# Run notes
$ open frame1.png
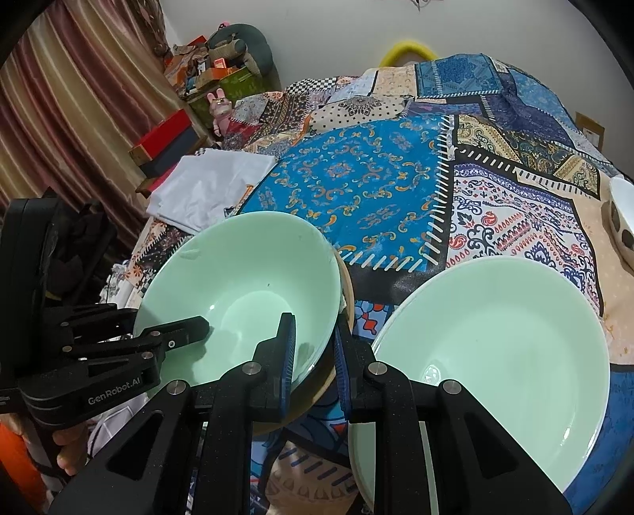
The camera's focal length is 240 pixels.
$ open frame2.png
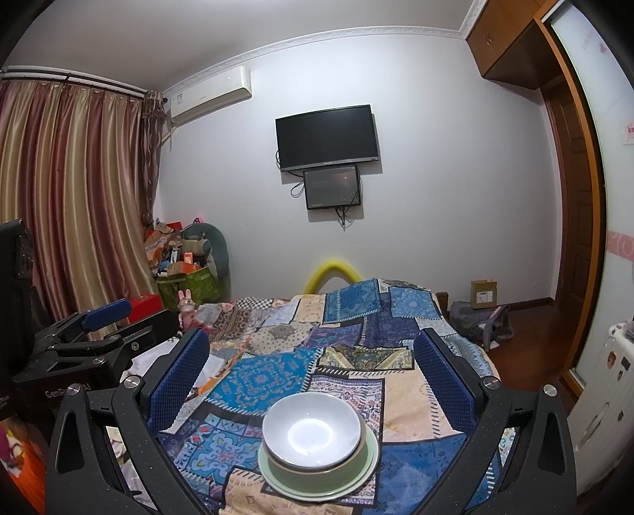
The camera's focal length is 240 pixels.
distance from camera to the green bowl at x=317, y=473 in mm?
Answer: 232
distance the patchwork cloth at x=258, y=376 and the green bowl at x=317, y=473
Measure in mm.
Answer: 380
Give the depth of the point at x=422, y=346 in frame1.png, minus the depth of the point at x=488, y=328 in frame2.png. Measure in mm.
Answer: -1142
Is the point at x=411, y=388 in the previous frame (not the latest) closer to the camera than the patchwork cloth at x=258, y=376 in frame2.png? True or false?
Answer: True
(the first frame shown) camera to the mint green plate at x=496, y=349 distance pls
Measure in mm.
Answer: 116
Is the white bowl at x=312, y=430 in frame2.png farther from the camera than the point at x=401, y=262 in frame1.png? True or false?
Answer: True
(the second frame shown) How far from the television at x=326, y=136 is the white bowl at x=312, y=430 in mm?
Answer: 1750
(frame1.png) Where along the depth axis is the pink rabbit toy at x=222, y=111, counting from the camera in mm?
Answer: 821
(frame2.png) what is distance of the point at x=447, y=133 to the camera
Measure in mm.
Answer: 1454
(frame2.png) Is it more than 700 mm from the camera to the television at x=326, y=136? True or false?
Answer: True
